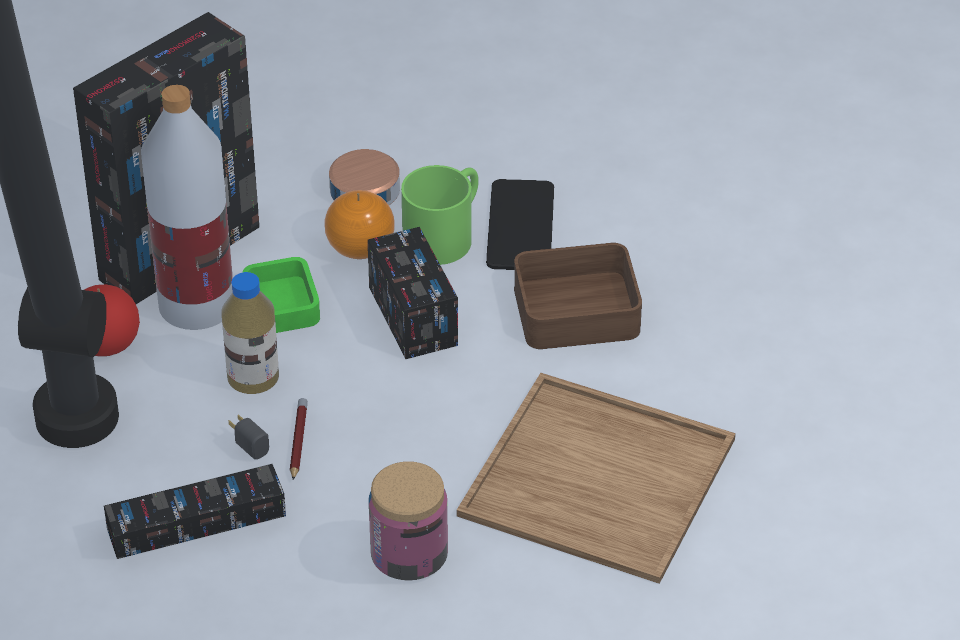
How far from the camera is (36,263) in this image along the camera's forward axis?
8.961 ft

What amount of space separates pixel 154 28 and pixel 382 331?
650 mm

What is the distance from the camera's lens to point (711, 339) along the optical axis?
120.06 inches

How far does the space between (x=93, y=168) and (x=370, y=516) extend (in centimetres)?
54.3

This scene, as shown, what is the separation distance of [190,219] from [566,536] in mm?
547

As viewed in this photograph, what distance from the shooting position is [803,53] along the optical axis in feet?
11.266

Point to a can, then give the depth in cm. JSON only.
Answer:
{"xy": [365, 174], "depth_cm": 320.6}

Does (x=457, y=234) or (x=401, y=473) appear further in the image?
(x=457, y=234)

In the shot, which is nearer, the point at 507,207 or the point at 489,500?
the point at 489,500

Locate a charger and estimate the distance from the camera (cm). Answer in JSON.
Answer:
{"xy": [250, 437], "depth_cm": 289.2}

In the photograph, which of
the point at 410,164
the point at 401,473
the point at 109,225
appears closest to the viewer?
the point at 401,473

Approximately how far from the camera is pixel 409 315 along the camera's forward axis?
9.777 feet

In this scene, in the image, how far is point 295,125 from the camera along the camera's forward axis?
131.04 inches

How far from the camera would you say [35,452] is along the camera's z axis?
2.920 m

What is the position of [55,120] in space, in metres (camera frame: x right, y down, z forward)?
(-0.530, -0.249, 3.336)

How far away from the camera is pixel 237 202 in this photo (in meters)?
3.133

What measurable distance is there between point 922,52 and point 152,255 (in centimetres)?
105.0

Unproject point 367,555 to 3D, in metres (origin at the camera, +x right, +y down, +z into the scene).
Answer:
(-0.119, 0.248, 2.812)

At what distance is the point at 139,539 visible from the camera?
2798mm
